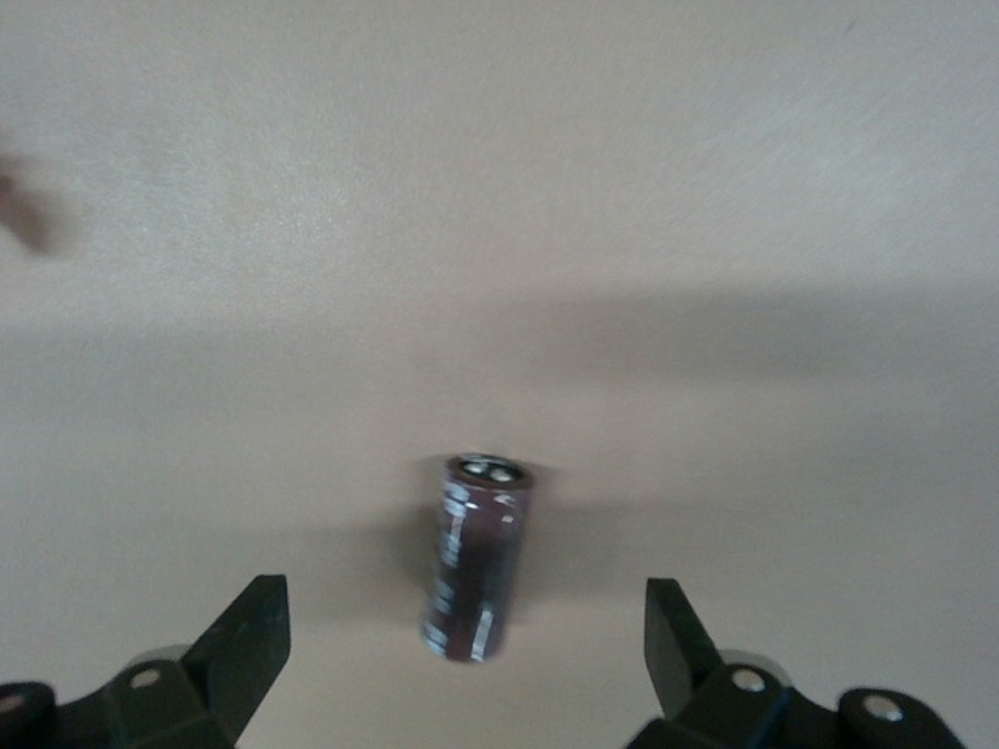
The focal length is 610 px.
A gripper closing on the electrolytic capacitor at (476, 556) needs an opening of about 2.6 cm.
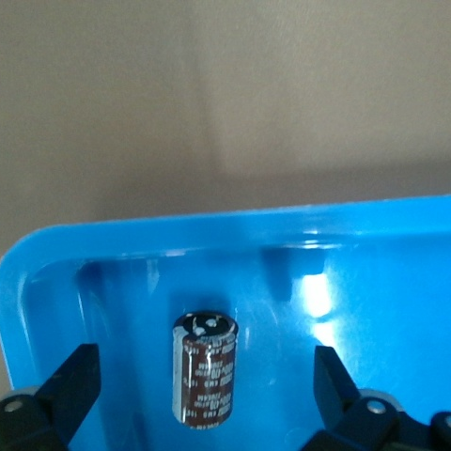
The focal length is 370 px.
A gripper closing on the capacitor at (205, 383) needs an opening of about 2.8 cm.
